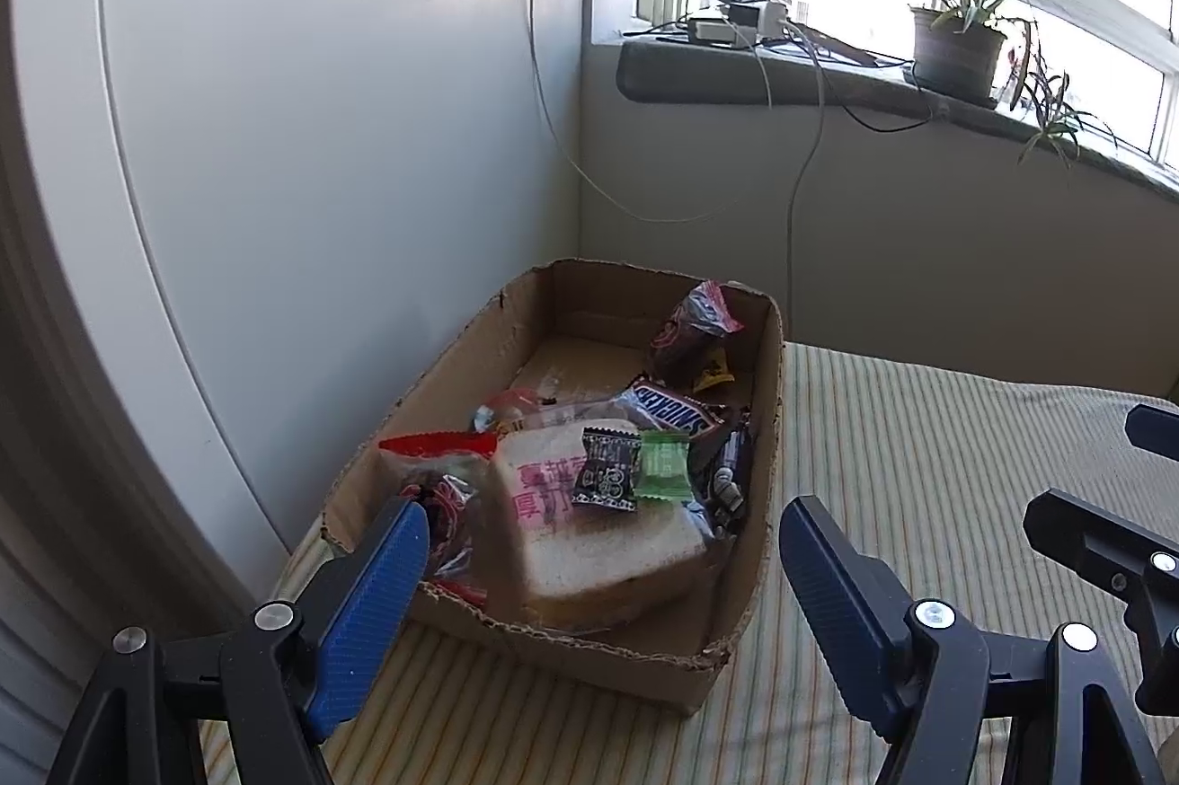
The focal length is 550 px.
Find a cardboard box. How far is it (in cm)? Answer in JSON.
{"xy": [571, 324], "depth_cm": 40.4}
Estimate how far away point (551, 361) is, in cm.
37.6
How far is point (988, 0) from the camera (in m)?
0.499
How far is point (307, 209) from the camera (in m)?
0.245
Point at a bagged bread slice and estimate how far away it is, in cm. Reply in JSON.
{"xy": [587, 568], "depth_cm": 21.0}
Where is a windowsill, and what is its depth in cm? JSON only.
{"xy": [657, 69], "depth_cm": 62.6}
